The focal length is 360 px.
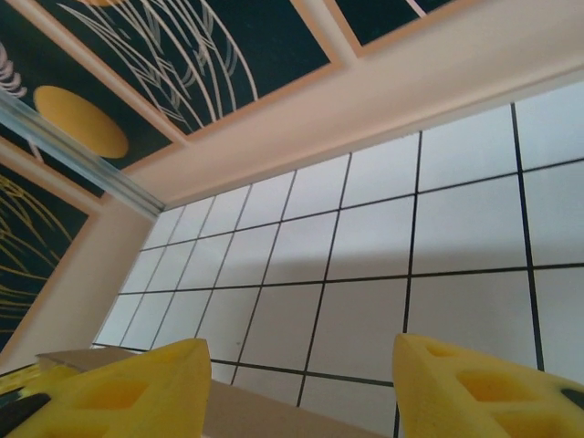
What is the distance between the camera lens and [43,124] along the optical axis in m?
0.70

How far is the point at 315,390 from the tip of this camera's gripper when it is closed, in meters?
0.28

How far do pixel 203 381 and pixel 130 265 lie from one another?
29.47 inches

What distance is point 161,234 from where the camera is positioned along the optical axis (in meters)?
0.76

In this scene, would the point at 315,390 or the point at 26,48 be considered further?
the point at 26,48

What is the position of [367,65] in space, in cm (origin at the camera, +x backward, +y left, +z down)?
(-43.4, -9.1, -19.1)

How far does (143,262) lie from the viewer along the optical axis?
0.73 meters

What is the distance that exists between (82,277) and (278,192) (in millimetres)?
469

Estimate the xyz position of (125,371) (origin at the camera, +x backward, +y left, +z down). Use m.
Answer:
(-0.072, 0.034, 0.030)

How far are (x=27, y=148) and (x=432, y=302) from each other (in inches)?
30.60

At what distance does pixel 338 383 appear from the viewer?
331 mm

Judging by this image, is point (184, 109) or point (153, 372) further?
point (184, 109)

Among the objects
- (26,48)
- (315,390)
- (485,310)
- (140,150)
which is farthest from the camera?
(140,150)

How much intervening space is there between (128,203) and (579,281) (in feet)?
2.71

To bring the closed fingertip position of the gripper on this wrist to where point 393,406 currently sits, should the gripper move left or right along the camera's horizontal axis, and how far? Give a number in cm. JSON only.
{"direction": "right", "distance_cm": 8.1}

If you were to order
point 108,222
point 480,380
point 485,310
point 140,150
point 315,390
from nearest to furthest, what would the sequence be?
1. point 480,380
2. point 485,310
3. point 315,390
4. point 140,150
5. point 108,222

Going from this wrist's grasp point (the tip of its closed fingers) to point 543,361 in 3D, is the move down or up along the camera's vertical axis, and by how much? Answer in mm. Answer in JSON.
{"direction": "down", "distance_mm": 62}

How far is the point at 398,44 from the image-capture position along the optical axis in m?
0.40

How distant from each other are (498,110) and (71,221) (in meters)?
0.78

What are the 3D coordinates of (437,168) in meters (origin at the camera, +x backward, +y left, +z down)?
(-0.397, -0.161, -0.060)

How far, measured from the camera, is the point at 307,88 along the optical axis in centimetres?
48.5

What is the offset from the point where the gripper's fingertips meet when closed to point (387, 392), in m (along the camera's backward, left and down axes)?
(-0.206, -0.078, 0.108)

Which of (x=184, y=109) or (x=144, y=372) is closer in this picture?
(x=144, y=372)

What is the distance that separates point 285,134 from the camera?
1.867 feet

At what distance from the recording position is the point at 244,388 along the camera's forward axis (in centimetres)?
39.6

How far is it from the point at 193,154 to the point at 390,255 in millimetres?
447

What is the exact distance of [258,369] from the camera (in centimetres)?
39.7
